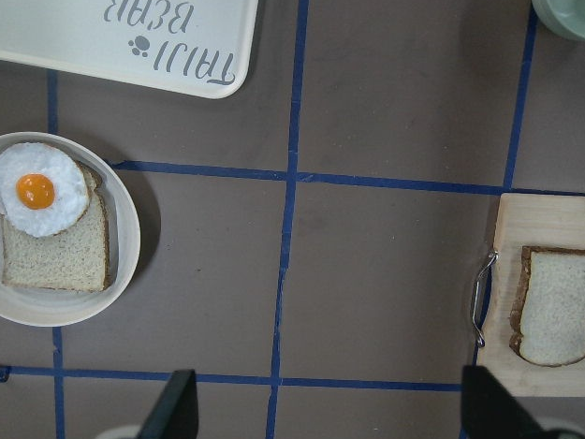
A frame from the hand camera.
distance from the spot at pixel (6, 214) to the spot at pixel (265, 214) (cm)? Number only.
25.8

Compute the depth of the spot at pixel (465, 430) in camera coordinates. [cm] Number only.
14.2

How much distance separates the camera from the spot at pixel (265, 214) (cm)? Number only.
46.8

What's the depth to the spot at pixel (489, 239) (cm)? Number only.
48.6

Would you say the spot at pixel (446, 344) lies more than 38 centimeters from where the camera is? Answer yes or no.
Yes

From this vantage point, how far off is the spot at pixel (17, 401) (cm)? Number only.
49.6

